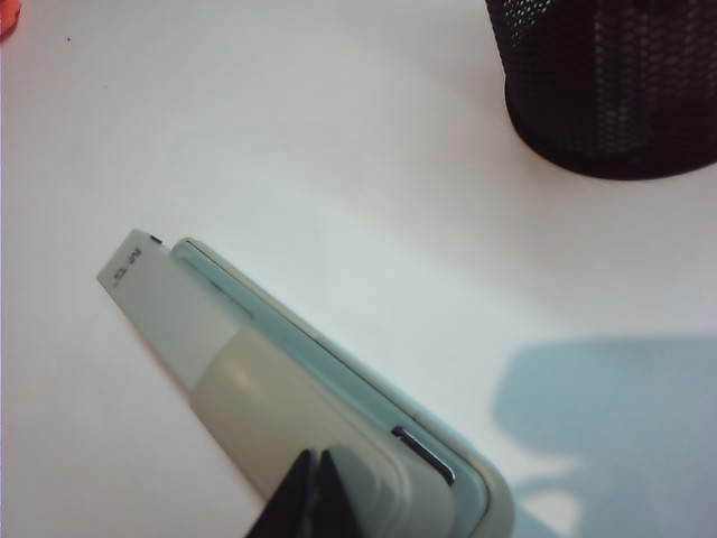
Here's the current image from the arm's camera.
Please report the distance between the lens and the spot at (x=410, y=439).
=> Around 5.4 inches.
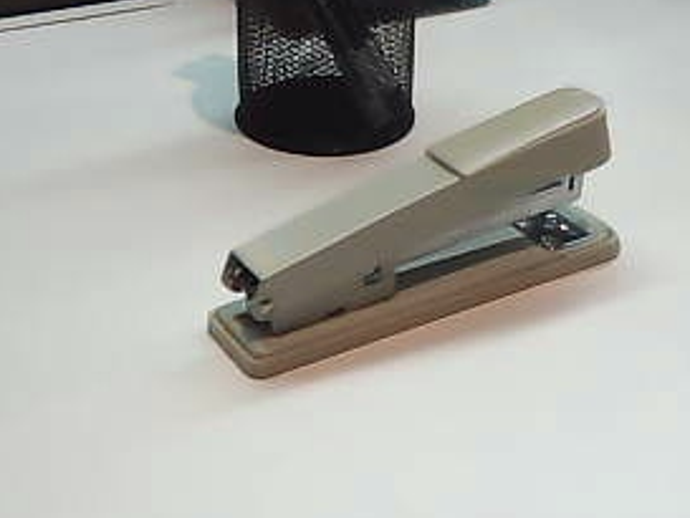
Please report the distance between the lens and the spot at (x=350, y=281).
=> Around 14.9 inches.
